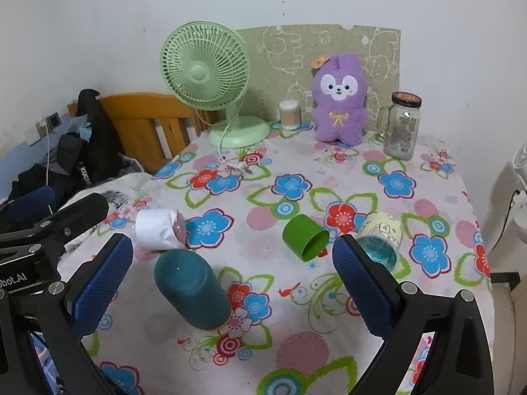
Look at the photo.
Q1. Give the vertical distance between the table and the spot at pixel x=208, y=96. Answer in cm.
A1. 15.4 centimetres

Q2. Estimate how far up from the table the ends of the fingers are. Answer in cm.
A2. 19.7 centimetres

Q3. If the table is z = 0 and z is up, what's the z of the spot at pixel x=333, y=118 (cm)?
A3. 6.9 centimetres

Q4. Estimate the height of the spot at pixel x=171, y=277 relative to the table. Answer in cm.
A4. 11.0 centimetres

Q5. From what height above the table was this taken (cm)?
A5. 29.7 centimetres

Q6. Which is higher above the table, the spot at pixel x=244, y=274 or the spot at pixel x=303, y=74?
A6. the spot at pixel x=303, y=74

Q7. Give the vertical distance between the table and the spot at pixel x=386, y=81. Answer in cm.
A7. 14.4 centimetres

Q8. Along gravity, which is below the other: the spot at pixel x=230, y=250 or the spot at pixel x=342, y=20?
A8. the spot at pixel x=230, y=250

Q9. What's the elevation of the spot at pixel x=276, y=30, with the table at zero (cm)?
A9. 27.9 centimetres

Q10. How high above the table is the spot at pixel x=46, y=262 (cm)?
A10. 23.4 centimetres

